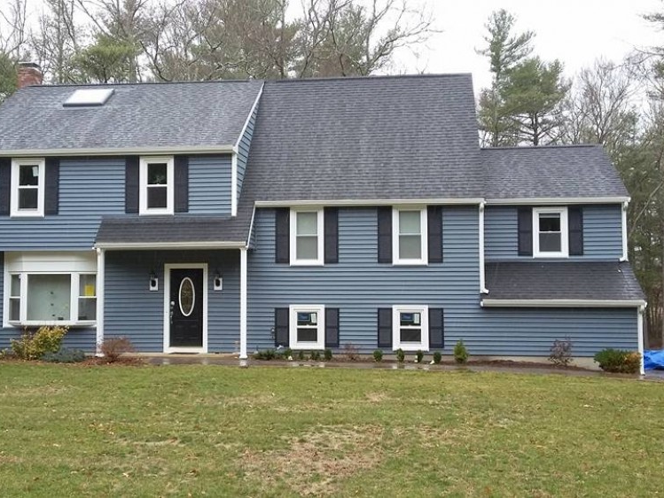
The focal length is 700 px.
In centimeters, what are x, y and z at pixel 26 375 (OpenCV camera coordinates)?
(-564, 233, 1285)

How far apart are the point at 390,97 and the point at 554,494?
15.6 metres

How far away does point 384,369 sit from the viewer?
1475cm

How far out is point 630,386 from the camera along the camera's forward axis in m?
13.2

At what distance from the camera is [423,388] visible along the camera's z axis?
12.1 metres

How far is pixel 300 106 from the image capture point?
815 inches

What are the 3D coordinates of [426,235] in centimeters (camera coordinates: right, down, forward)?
(237, -34, 1774)

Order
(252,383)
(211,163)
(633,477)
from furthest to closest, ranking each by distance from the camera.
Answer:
(211,163) → (252,383) → (633,477)

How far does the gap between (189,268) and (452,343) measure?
6.83 metres

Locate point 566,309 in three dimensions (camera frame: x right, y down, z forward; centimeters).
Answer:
(564, 146, 1714)

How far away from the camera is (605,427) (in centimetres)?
937

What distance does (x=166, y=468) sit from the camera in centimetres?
706

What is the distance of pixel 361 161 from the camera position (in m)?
18.8

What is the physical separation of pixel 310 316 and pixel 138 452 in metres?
10.3

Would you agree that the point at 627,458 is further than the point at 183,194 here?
No

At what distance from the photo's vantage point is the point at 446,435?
8.63 metres

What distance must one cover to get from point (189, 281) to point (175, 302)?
2.12 feet

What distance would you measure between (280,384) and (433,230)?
7.00 meters

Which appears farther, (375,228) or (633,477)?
(375,228)

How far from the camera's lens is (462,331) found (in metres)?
17.4

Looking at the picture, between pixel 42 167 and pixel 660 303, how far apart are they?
3155cm

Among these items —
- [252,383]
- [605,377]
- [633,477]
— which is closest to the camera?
[633,477]
